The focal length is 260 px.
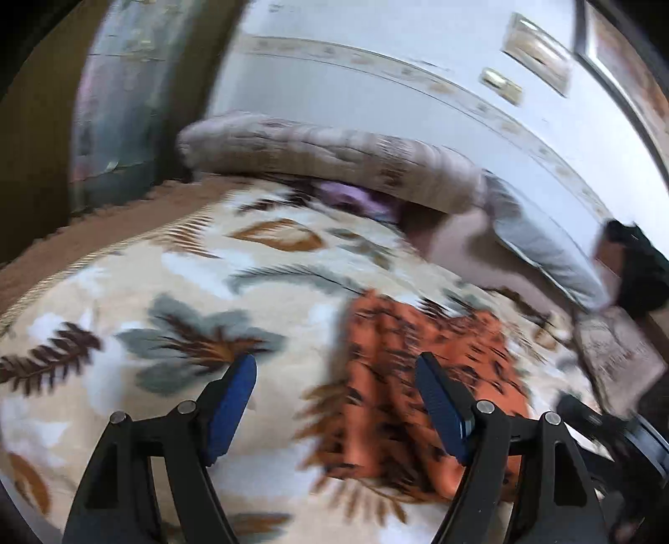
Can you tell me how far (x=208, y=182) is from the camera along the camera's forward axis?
49.6 centimetres

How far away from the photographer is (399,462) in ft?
0.532

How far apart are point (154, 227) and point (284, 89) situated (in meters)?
0.801

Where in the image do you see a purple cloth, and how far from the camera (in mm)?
[351, 196], 545 mm

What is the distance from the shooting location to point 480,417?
0.064 metres

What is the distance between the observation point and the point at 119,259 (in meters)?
0.242

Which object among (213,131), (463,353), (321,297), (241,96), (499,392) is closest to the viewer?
(499,392)

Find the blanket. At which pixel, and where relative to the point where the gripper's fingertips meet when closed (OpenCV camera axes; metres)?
(175, 293), offset (-0.177, -0.029, 0.120)

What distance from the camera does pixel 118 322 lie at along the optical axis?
0.181m

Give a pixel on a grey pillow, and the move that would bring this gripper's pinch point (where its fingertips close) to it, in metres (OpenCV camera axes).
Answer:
(543, 247), offset (0.573, -0.144, 0.388)

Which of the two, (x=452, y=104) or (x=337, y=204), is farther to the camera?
(x=452, y=104)

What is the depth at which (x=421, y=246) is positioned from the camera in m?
0.646

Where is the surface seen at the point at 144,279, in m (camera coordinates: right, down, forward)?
(-0.220, -0.010, 0.241)

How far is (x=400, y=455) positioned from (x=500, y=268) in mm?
648

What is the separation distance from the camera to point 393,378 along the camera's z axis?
0.675 feet

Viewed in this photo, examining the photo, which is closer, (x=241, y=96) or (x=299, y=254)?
(x=299, y=254)

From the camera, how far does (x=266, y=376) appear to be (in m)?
0.215

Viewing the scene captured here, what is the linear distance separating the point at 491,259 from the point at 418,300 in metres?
0.351

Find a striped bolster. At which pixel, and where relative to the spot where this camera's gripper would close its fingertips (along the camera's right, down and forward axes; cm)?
(334, 163), offset (0.3, -29.2, 36.1)

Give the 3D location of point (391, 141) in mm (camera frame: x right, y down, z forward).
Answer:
(122, -307, 468)

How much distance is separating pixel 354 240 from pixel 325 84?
685 mm
